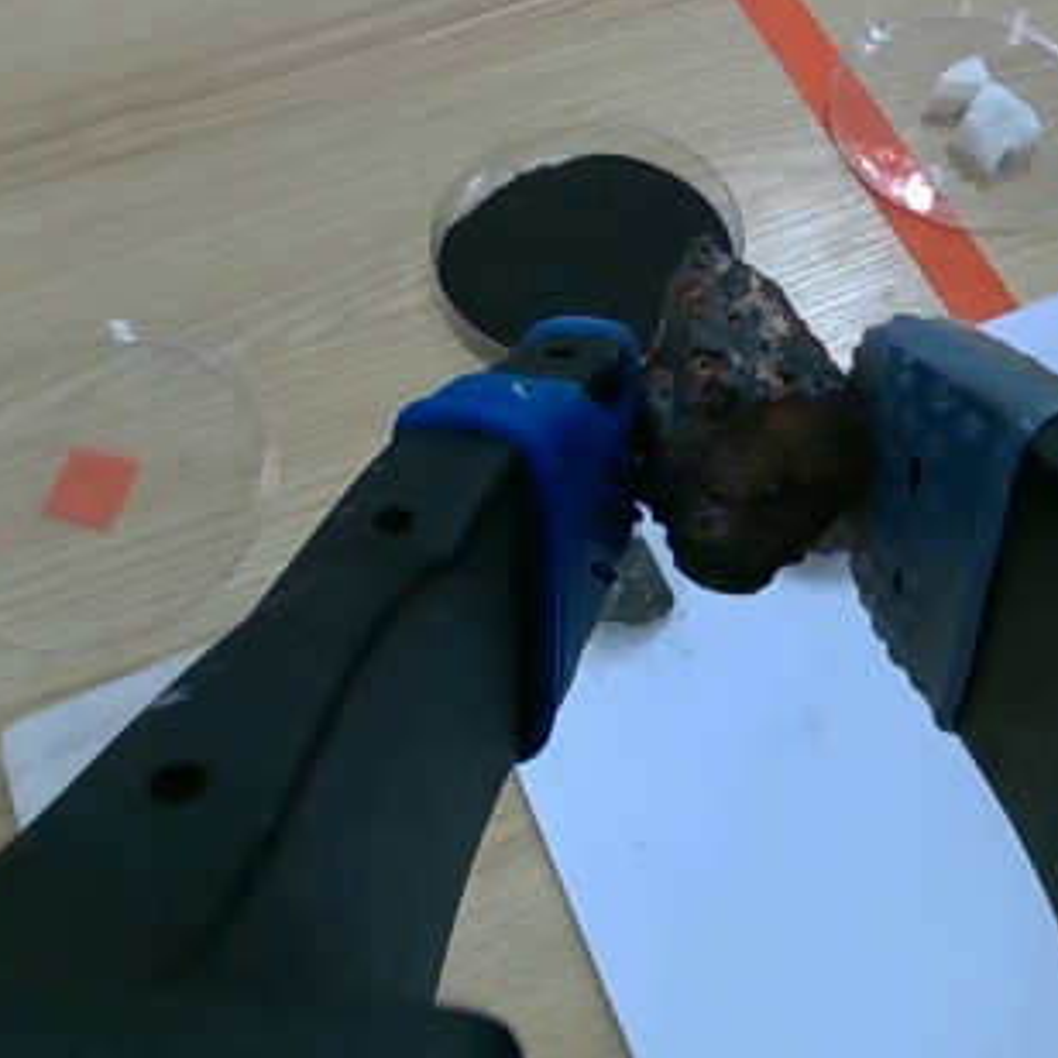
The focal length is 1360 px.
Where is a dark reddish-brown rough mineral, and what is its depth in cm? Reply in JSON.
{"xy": [726, 410], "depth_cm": 14.3}
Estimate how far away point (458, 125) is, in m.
0.418
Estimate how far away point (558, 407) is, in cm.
12.4
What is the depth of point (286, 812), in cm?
7.6
